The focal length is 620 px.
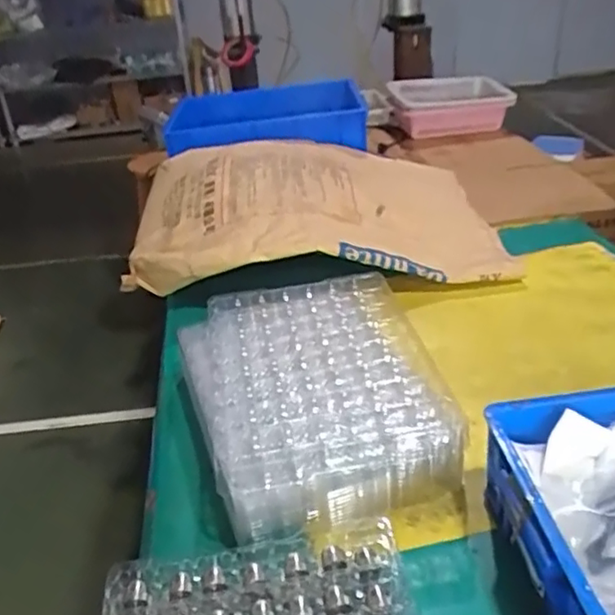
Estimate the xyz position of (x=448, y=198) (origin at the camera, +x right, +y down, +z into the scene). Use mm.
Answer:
(266, -206, 1174)

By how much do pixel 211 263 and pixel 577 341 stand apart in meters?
0.57

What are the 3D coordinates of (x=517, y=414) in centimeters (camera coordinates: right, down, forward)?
(20.8, 10.6, 61.6)

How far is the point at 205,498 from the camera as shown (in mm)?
700

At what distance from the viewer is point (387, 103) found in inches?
74.62

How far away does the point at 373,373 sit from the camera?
28.61 inches

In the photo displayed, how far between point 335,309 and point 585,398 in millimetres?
355

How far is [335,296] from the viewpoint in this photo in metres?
0.89

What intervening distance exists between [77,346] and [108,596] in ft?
6.59

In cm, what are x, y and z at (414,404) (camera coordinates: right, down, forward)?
(11.7, 10.5, 67.6)

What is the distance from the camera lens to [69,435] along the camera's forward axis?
186.7 cm

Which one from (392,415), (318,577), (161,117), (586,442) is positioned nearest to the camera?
(318,577)

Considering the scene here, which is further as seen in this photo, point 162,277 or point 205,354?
point 162,277

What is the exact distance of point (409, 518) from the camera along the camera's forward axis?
66.2 cm

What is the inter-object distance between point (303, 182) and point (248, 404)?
58.1cm

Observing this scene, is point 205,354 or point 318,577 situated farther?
point 205,354

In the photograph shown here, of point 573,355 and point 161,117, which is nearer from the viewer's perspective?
point 573,355

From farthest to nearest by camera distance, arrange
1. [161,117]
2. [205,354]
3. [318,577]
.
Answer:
[161,117] → [205,354] → [318,577]

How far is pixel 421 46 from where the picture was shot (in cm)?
198.7

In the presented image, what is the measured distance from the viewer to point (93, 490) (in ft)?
5.76

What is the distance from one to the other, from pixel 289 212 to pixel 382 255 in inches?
7.26

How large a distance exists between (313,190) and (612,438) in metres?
0.69

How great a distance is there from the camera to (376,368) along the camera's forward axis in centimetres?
73.2
